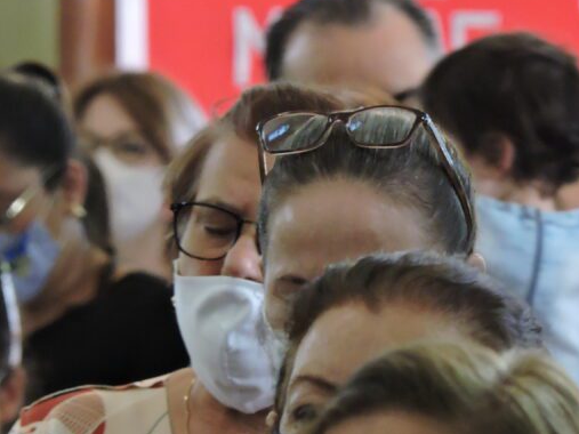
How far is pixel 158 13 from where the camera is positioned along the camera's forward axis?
12.5m

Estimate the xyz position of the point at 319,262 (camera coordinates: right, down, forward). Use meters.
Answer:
(0.04, 0.06, 4.88)

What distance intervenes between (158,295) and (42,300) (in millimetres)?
581

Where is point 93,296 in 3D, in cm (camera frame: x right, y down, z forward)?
(-44, 18, 852)

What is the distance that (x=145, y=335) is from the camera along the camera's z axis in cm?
801

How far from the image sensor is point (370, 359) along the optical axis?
150 inches

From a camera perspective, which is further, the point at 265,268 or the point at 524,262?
the point at 524,262

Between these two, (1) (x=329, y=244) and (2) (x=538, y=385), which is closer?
(2) (x=538, y=385)

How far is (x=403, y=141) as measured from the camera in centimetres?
510

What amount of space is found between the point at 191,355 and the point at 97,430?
0.60 ft

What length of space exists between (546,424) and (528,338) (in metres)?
0.58

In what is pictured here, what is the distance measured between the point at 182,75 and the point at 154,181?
7.81 feet

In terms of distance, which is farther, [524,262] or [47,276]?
[47,276]

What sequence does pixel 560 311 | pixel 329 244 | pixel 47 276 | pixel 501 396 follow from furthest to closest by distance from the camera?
pixel 47 276
pixel 560 311
pixel 329 244
pixel 501 396

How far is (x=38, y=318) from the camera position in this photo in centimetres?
870

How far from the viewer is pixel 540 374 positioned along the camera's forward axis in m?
3.69

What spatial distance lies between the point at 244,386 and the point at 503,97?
1978 millimetres

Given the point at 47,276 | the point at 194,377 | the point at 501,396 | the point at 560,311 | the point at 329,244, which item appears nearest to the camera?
the point at 501,396

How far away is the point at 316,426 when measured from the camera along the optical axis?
3.68m

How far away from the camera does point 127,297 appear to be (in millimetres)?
8258

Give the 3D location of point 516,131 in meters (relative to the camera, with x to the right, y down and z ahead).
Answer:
(0.45, -0.17, 7.57)

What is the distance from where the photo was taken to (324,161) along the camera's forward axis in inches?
198

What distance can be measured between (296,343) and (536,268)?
117 inches
